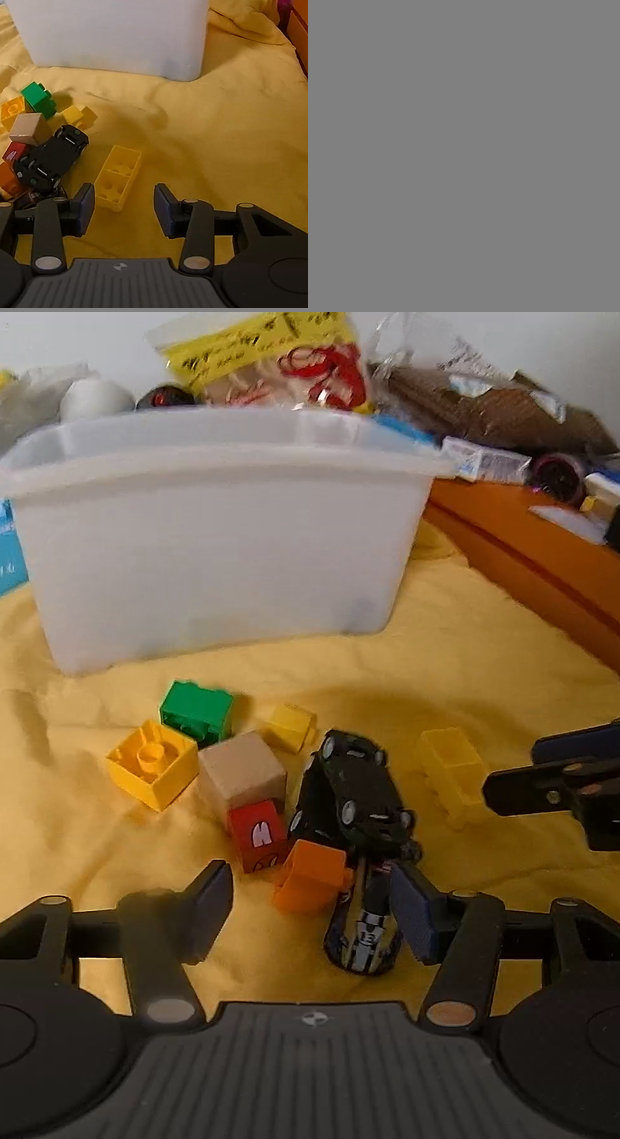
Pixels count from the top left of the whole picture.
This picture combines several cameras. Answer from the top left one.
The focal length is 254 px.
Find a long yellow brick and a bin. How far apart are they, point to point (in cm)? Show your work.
Long yellow brick: pixel (117, 177), depth ≈ 18.8 cm
Bin: pixel (113, 21), depth ≈ 24.6 cm
Difference across the image ≈ 14.8 cm
Depth difference = 24.6 - 18.8 = 5.8 cm
Total distance = √(difference across the image² + depth difference²) = √(14.8² + 5.8²) = 15.9 cm
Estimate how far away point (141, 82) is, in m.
0.286
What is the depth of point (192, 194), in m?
0.184
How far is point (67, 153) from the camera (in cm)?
20.1
